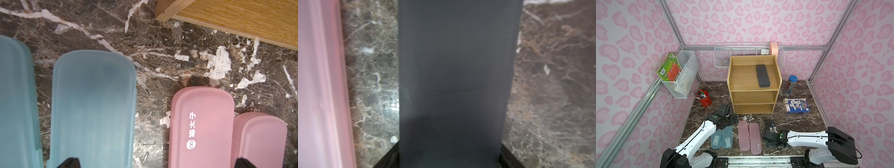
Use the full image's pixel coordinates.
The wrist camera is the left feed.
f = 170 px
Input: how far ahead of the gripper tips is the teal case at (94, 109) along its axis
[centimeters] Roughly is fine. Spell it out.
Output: six centimetres
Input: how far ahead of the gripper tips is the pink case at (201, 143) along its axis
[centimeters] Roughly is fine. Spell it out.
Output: seven centimetres
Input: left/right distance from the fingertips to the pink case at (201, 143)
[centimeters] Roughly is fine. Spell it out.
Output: five centimetres to the right
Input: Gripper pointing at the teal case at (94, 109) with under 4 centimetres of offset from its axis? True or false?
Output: false
